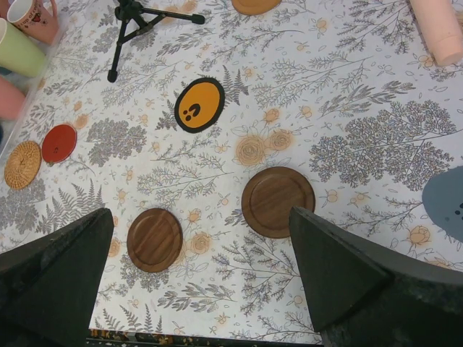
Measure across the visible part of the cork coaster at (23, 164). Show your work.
Physical size ≈ 9.9 cm
Opposite edges: (11, 188), (34, 142)
Size in pixels = √((34 − 11)² + (188 − 142)²) = 51 px
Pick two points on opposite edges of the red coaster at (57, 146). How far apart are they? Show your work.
Physical size ≈ 8.0 cm
Opposite edges: (49, 163), (68, 125)
Size in pixels = √((68 − 49)² + (163 − 125)²) = 42 px
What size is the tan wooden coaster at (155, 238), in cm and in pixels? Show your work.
Physical size ≈ 8.9 cm
Opposite edges: (133, 262), (176, 219)
Size in pixels = √((176 − 133)² + (262 − 219)²) = 61 px
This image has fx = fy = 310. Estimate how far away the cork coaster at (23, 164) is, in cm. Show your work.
Distance from the camera = focal length × physical size / size in pixels = 310 × 9.9 / 51 = 60.2 cm
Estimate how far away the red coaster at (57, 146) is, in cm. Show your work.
Distance from the camera = focal length × physical size / size in pixels = 310 × 8.0 / 42 = 59.0 cm
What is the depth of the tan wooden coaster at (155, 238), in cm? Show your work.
Distance from the camera = focal length × physical size / size in pixels = 310 × 8.9 / 61 = 45.2 cm
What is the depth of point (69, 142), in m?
0.57
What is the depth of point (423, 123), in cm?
34.7
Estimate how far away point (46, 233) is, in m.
0.54
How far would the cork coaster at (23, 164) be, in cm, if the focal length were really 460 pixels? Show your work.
Distance from the camera = focal length × physical size / size in pixels = 460 × 9.9 / 51 = 89.3 cm
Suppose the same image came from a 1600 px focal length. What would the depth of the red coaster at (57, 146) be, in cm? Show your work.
Distance from the camera = focal length × physical size / size in pixels = 1600 × 8.0 / 42 = 304.8 cm
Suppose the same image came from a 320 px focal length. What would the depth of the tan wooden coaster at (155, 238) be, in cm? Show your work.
Distance from the camera = focal length × physical size / size in pixels = 320 × 8.9 / 61 = 46.7 cm
